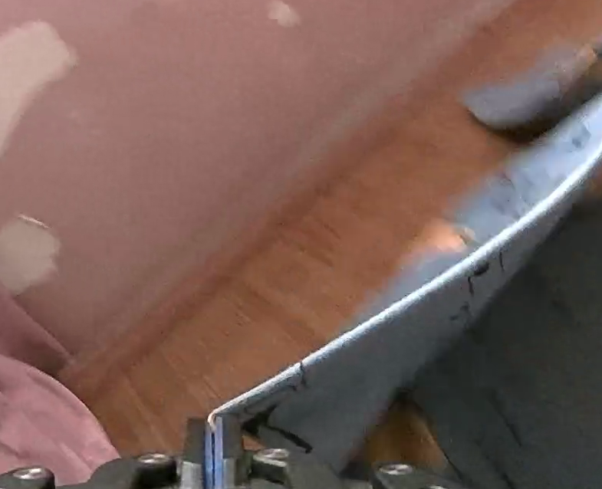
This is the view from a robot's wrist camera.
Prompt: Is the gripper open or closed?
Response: The gripper is closed, pinching the edge of a piece of fabric.

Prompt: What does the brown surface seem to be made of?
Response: Wood or wood-look laminate

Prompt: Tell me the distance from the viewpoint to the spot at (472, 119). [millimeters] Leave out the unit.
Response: 497

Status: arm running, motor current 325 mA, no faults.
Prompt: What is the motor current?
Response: 325 mA

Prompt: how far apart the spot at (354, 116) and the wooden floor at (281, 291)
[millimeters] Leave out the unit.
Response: 256

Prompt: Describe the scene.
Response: A gripper at the bottom holds the edge of a light blue-grey cloth with dark markings, which stretches up to the right. Behind it are a brown wood-look surface and a large pink area with pale patches. Some pink fabric is at the lower left, and the picture is a bit blurry.

